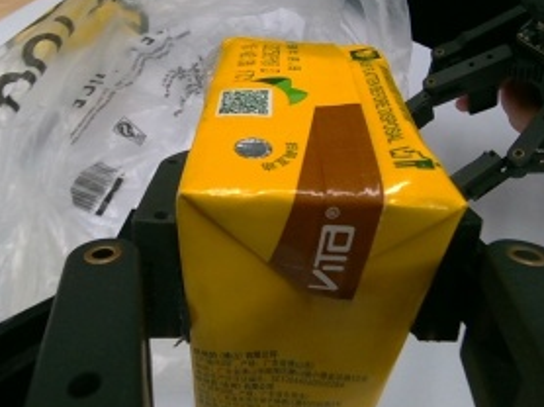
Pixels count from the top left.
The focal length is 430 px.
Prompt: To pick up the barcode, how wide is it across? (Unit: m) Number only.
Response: 0.025

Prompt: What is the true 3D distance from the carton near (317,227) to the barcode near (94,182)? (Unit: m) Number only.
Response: 0.236

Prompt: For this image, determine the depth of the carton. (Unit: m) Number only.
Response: 0.068

